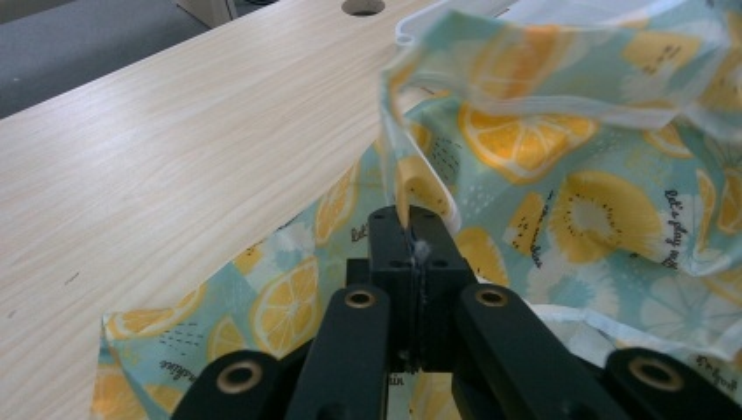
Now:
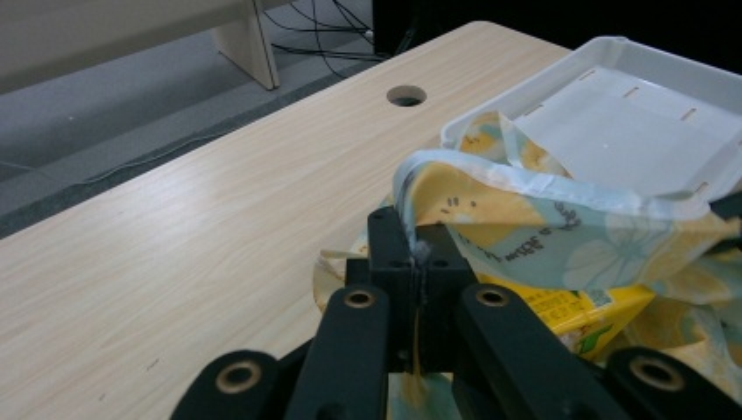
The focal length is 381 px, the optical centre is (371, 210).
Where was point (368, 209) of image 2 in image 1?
[319, 114]
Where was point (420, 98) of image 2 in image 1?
[378, 10]
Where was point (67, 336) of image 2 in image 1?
out of view
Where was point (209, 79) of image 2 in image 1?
[167, 36]
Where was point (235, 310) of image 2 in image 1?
[168, 219]
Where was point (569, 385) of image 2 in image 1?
on the gripper
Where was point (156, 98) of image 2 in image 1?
[110, 58]
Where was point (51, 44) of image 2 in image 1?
out of view
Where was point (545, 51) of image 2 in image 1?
out of view
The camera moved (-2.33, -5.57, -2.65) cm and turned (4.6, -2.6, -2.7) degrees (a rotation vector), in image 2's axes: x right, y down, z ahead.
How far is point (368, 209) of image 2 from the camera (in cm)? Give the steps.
Match in image 1: (319, 114)
Lens distortion: small
Corrected for the turn = (319, 114) rotated by (-4.6, 2.6, 2.7) degrees = (341, 144)
Parallax in y = 144 − 209 = -65 px
Pixels from centre = 144 − 210 = -66 px
Depth = (focal length × move down − pixels from centre × move ahead) ÷ parallax = (381 × (-5.57) − (-66) × (-2.65)) ÷ (-65) = (-2122.17 − 174.9) ÷ (-65) = -2297.07 ÷ (-65) = 35.3 cm
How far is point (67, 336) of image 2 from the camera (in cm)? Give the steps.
Match in image 1: out of view, so can't triangulate
Depth by eye ≈ 28.0 cm
